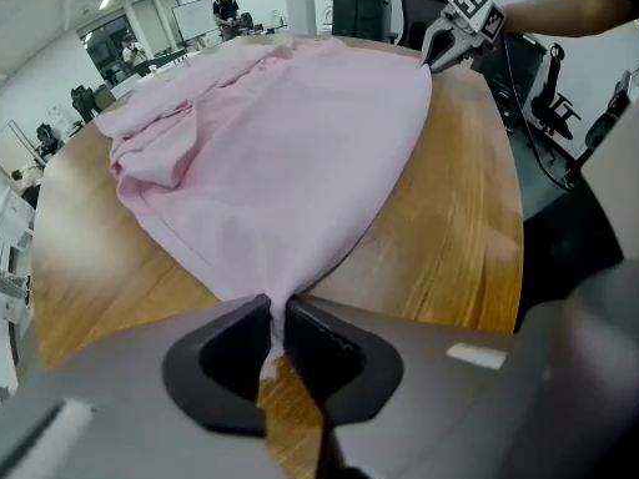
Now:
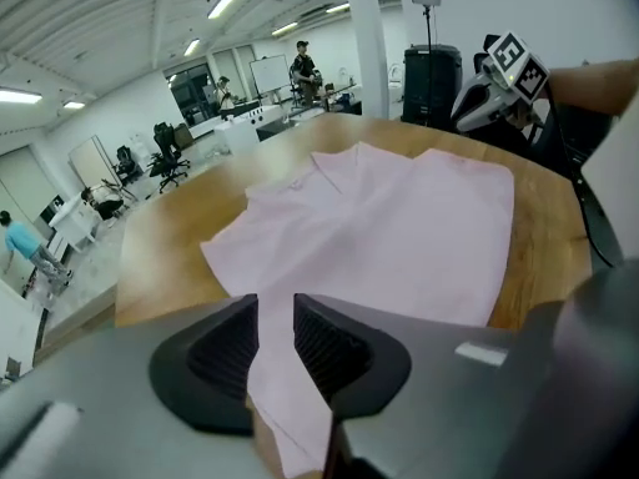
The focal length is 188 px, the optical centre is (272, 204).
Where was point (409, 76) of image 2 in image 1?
[336, 12]
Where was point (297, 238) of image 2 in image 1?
[179, 109]
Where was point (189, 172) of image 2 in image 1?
hidden
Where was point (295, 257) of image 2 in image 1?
[173, 120]
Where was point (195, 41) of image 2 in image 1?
out of view
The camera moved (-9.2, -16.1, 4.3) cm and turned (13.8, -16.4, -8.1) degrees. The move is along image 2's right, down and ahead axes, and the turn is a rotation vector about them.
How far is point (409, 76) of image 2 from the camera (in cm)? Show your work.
Same point in image 1: (336, 12)
Lens distortion: too large to triangulate
Depth ≈ 147.4 cm
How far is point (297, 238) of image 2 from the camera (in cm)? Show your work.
Same point in image 1: (179, 109)
Lens distortion: too large to triangulate
Depth ≈ 31.2 cm
